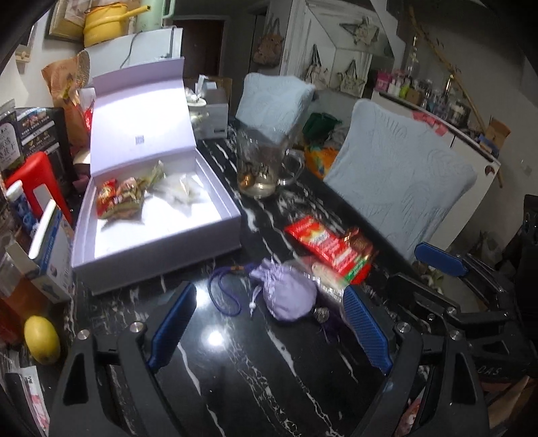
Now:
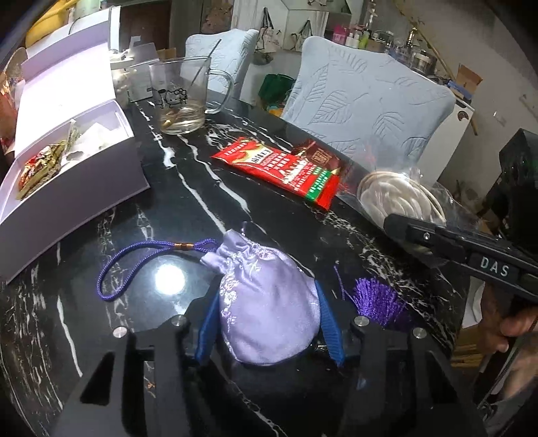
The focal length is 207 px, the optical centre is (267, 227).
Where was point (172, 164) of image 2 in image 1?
[255, 227]
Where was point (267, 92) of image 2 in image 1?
[310, 130]
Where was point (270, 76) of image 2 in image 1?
[315, 114]
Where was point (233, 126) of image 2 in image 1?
[297, 195]
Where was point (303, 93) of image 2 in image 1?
[349, 155]
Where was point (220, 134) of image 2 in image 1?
[288, 203]
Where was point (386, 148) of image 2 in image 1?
[412, 215]
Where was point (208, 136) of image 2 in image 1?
[280, 204]
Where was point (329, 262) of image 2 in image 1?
hidden
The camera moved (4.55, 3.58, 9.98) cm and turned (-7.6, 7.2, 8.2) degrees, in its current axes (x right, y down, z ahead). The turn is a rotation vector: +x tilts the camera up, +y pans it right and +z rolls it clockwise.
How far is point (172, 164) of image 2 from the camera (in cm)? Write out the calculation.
Same point in image 1: (255, 227)
Lens distortion: too large to triangulate
Estimated depth ≈ 20.3 cm
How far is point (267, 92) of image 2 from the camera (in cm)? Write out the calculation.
Same point in image 1: (310, 130)
Lens distortion: too large to triangulate
Estimated depth ≈ 174.3 cm
